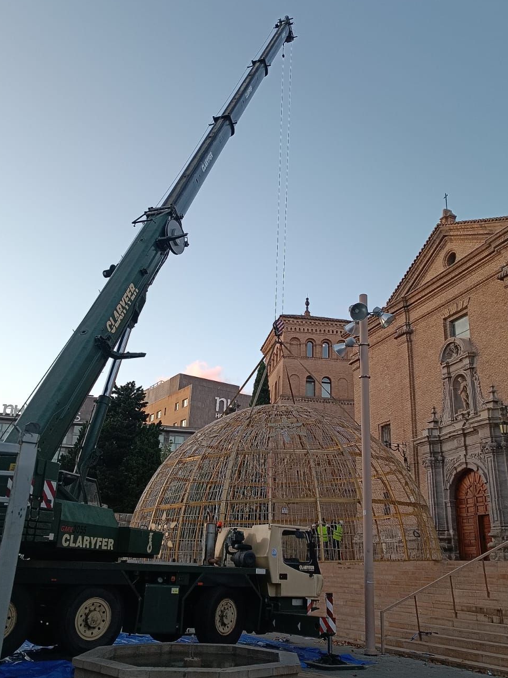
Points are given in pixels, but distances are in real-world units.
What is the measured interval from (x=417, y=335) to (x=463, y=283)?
3.94 meters

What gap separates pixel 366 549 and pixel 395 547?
15504mm

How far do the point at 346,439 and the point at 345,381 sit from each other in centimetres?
2652

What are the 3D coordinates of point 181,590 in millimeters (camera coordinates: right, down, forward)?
(-1241, 4331, 10843)

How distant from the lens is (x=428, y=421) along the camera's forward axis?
92.0 ft

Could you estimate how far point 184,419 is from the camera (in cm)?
7408

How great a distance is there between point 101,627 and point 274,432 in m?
10.4

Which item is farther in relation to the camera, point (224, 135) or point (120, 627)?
point (224, 135)

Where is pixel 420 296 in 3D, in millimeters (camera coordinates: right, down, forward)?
(8201, -2072, 30736)

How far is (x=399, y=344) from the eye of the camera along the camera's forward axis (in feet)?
104

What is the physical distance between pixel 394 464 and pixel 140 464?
15871mm

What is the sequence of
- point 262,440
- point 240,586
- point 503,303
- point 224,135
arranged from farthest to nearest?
point 503,303
point 262,440
point 224,135
point 240,586

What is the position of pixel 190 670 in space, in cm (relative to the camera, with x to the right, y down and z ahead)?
(-68, 357, 678)

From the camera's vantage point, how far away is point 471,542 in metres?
24.7

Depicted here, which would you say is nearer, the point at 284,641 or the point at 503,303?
the point at 284,641

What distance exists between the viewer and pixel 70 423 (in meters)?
10.4

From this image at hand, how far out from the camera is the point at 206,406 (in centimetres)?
7439

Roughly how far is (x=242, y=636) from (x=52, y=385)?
25.0 ft

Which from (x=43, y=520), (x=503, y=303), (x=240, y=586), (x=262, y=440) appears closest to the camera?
(x=43, y=520)

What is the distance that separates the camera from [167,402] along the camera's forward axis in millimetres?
79005

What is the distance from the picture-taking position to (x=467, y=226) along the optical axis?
28.0m

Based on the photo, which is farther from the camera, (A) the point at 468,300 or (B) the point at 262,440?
(A) the point at 468,300

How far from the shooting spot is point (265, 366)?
46.9 metres
